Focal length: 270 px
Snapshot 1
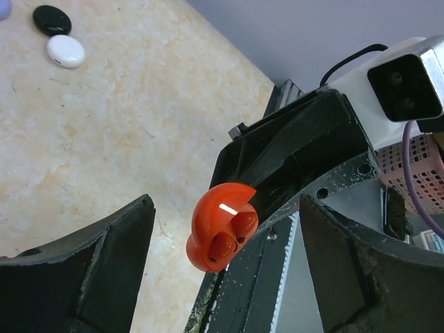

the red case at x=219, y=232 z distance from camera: 143 mm
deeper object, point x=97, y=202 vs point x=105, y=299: point x=97, y=202
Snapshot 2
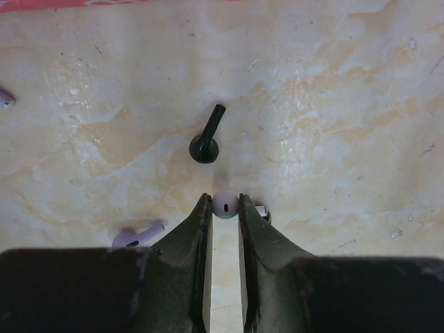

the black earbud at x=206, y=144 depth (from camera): 141 mm
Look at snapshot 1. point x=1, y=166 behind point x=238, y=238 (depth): 157 mm
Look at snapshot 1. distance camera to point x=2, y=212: 301 mm
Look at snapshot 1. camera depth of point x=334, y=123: 176 mm
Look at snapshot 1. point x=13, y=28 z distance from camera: 375 mm
